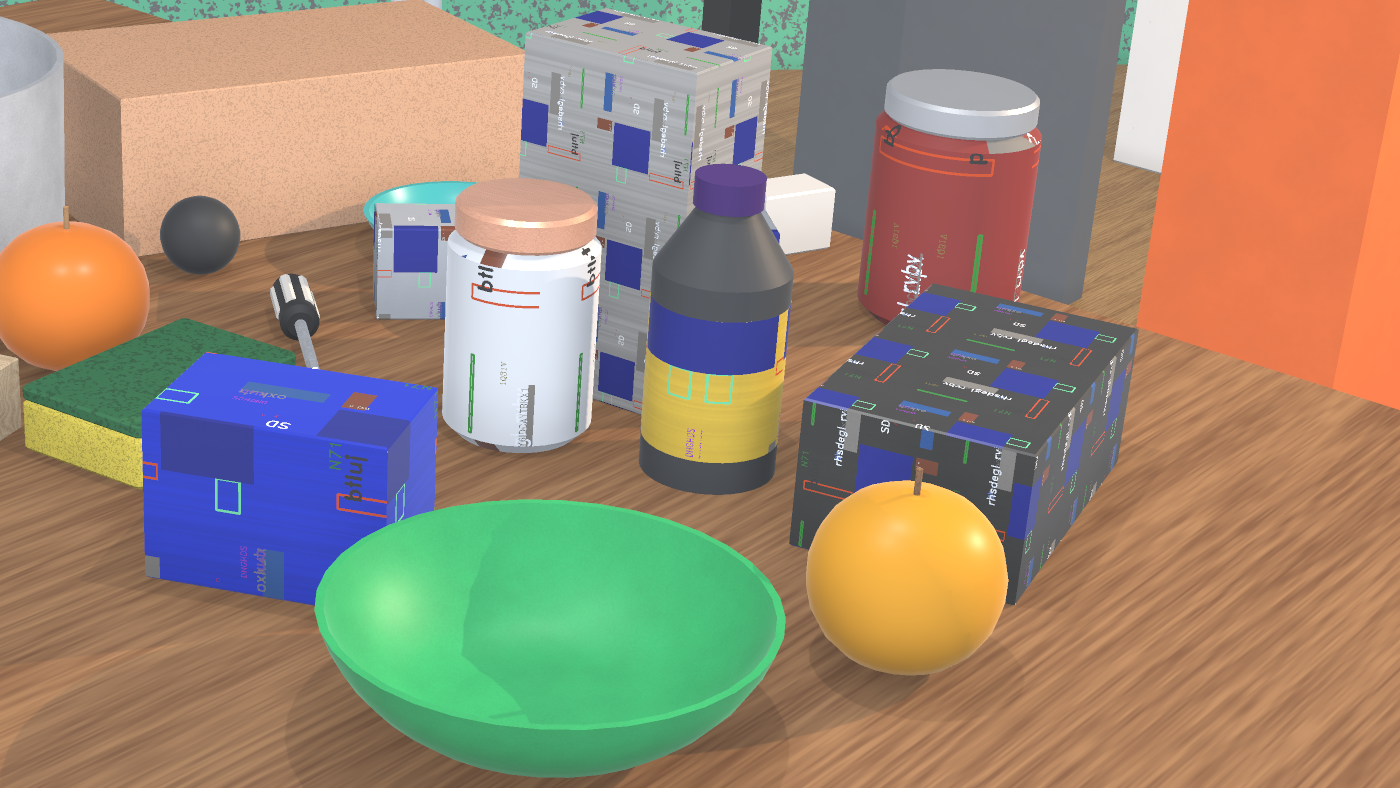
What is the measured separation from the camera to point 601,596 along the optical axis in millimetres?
857

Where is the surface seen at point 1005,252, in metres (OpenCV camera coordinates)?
(0.153, -0.071, 1.152)

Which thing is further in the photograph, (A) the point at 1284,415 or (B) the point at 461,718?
(A) the point at 1284,415

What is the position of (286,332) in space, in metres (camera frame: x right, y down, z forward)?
(-0.197, -0.029, 1.096)

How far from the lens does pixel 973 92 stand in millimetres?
1148

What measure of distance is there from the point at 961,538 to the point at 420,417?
0.687 ft

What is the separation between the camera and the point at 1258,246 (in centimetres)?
211.8

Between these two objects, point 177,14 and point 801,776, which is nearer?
point 801,776

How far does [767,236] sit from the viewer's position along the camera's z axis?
3.146ft

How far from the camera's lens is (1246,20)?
81.27 inches

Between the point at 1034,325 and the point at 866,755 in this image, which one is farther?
the point at 1034,325

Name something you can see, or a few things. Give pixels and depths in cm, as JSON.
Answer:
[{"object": "box", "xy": [278, 472], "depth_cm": 85.0}, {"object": "jar", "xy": [949, 188], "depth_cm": 112.9}]

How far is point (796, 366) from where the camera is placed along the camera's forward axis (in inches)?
44.05

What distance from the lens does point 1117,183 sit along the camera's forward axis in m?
3.69

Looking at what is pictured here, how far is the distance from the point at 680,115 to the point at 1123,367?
22.2 centimetres

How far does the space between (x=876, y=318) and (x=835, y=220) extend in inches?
85.51

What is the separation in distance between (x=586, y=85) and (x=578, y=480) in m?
0.17

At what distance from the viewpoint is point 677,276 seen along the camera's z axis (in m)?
0.95
